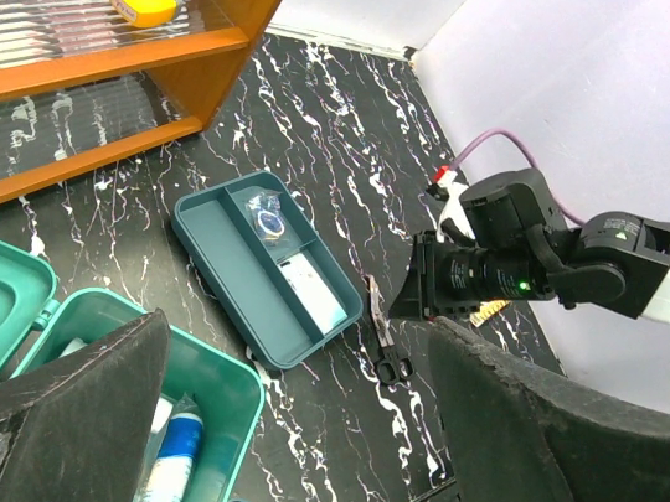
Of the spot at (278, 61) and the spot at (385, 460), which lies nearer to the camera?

The spot at (385, 460)

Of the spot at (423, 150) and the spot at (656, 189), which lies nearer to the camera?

The spot at (656, 189)

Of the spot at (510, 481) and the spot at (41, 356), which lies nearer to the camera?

The spot at (510, 481)

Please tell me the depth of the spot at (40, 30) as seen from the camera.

34.5 centimeters

